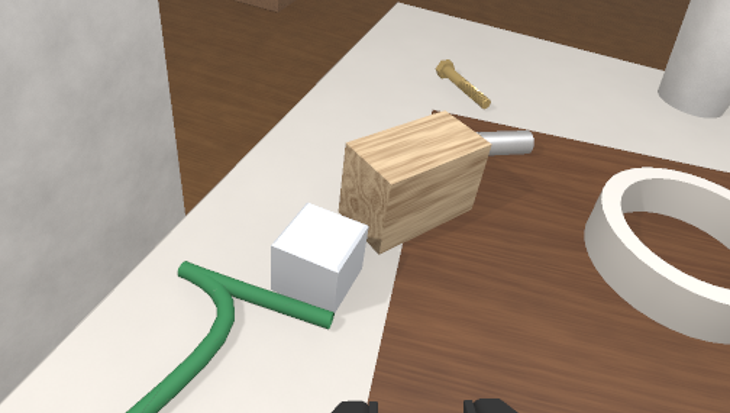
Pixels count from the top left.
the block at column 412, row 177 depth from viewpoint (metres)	0.226
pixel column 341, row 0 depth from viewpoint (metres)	2.064
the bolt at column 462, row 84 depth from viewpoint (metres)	0.366
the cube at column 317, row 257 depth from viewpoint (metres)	0.206
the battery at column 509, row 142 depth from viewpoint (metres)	0.310
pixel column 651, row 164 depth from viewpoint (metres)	0.331
